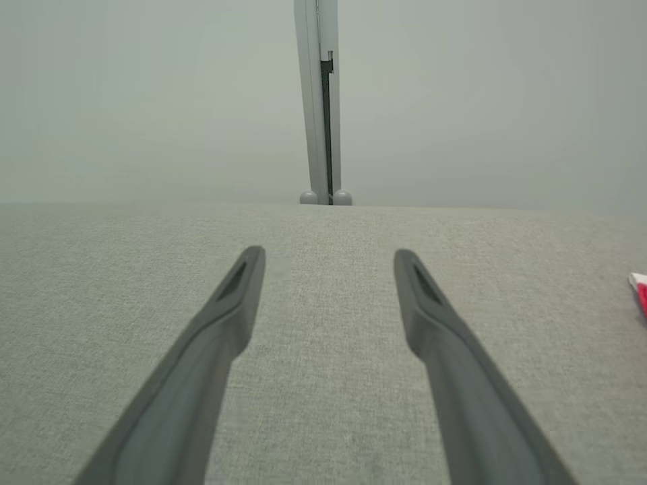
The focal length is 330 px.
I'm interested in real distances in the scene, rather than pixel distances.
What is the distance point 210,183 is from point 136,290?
0.489m

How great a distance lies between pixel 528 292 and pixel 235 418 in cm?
22.2

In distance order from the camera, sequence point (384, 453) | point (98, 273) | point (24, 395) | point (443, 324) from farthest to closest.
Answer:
point (98, 273) > point (24, 395) > point (384, 453) > point (443, 324)

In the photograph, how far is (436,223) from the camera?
34.4cm

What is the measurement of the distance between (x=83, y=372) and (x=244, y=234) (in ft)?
0.572

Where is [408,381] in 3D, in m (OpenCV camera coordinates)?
(0.049, 0.081, 0.190)

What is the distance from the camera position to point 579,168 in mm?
570

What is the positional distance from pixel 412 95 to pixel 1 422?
62.0 centimetres

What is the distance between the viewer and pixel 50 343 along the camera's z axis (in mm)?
227

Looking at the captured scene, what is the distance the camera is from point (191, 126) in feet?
2.140

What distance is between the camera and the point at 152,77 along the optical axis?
61.2 cm

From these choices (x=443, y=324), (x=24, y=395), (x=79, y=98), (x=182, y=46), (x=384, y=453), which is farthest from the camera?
(x=79, y=98)

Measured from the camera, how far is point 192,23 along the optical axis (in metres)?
0.550

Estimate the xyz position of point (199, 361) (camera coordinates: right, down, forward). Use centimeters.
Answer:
(-2.6, 2.5, 6.9)

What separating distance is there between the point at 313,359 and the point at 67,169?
84.8cm

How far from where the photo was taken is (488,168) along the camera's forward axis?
1.983 feet

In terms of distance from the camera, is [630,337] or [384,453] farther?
[630,337]

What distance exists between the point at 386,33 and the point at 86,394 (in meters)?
0.585

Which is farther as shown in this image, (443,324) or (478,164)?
(478,164)

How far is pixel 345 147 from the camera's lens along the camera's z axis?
24.97 inches

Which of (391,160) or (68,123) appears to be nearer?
(391,160)

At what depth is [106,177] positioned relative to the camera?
75.5cm

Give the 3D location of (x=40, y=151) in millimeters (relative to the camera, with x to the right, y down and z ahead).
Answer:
(-652, -210, 747)
